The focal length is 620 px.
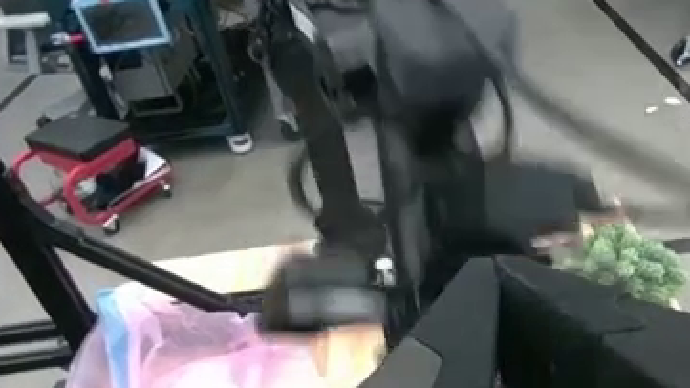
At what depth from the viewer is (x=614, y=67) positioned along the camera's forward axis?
2969 mm

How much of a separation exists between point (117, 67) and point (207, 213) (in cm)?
80.2

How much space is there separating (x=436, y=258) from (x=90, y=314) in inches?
26.87

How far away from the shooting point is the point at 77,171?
7.660 ft

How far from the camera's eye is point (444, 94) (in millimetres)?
273

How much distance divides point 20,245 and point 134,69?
2.17 m

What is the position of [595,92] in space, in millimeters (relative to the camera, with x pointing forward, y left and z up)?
(2792, -1192, 482)

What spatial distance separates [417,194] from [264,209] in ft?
7.09

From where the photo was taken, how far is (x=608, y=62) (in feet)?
9.89

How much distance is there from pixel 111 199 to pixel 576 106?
1.99 metres

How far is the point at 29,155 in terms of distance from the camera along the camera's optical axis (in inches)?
98.07

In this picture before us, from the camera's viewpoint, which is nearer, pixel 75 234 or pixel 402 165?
pixel 402 165

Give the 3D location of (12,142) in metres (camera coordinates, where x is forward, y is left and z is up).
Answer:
(3.314, 1.631, 0.262)

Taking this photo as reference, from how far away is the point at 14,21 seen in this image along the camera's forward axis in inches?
108.11

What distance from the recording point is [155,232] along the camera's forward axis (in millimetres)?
2450

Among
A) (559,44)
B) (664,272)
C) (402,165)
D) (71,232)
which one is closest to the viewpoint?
(402,165)

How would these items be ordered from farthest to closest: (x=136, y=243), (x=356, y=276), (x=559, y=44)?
(x=559, y=44)
(x=136, y=243)
(x=356, y=276)

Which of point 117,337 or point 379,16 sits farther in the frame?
point 117,337

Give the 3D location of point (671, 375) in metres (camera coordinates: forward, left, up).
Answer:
(0.047, -0.026, -0.015)

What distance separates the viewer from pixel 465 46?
10.31 inches

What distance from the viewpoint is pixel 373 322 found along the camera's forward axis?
28.1 centimetres

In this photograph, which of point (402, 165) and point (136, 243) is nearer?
point (402, 165)

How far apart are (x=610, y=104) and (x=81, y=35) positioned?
2.28 metres
